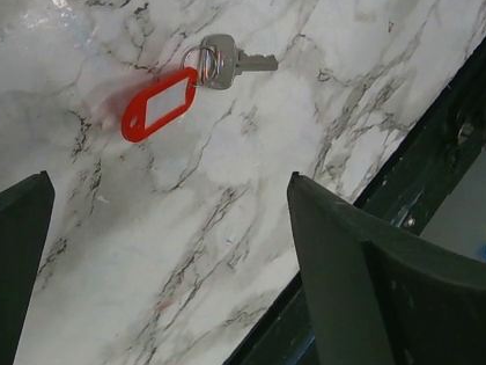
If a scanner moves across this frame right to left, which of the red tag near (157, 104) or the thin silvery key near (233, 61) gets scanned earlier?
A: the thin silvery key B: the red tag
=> A
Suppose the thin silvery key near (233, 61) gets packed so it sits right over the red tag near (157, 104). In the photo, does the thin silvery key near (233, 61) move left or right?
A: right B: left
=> B
